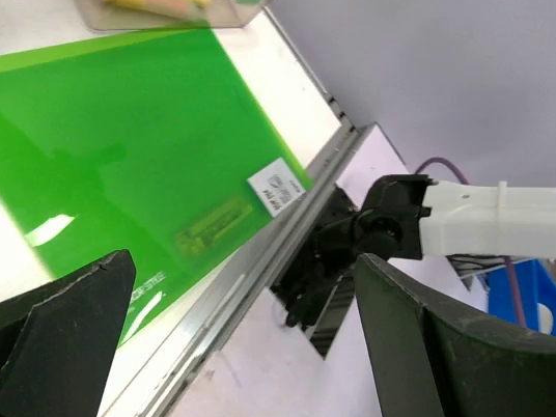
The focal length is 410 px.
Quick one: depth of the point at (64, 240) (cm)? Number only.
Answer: 31.1
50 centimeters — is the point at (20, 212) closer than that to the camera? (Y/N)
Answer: Y
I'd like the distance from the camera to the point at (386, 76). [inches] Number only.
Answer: 25.6
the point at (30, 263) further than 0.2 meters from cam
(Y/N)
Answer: Y
